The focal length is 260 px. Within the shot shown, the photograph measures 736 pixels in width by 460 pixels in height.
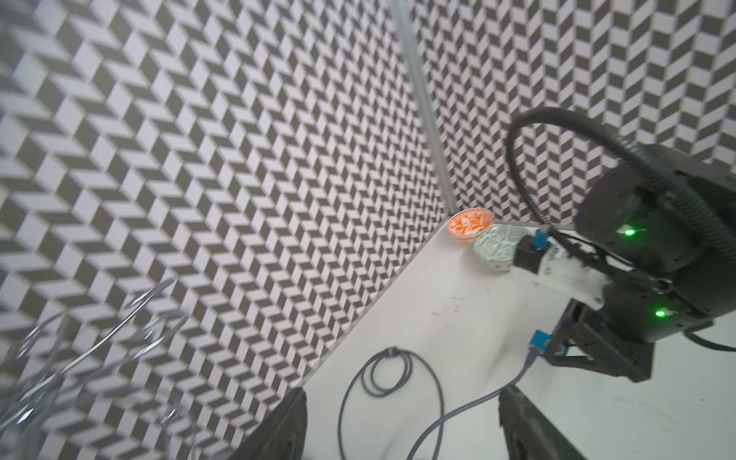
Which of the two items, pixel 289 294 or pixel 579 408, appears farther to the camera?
pixel 289 294

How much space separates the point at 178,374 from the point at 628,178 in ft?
1.872

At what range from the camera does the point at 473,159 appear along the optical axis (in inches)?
26.90

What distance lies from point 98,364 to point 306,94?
18.78 inches

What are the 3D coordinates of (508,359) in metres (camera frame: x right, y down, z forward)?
(0.183, 0.164, 0.405)

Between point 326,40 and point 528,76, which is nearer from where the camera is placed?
point 326,40

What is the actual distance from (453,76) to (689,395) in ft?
2.111

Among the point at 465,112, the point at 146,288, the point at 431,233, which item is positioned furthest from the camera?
the point at 431,233

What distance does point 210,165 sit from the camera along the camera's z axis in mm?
381

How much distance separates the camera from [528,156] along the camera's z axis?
595mm

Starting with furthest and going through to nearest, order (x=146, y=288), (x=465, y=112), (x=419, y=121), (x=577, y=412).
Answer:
(x=419, y=121) → (x=465, y=112) → (x=146, y=288) → (x=577, y=412)

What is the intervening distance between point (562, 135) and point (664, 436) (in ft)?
1.596

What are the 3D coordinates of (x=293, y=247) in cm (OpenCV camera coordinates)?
(-18.3, 0.2, 48.8)

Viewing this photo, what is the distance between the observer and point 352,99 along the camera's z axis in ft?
1.742

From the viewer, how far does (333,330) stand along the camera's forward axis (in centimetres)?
57.5

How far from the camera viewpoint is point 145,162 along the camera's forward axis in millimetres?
333

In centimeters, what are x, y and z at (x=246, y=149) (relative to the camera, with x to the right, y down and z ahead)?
(-23.0, -14.7, 41.1)

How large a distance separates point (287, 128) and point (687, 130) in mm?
668

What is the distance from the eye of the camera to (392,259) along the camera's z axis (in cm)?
67.5

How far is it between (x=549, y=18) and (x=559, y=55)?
5.9 centimetres

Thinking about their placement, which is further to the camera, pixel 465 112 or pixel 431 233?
pixel 431 233

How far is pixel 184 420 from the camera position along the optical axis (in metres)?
0.402

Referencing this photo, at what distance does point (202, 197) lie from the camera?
14.96 inches
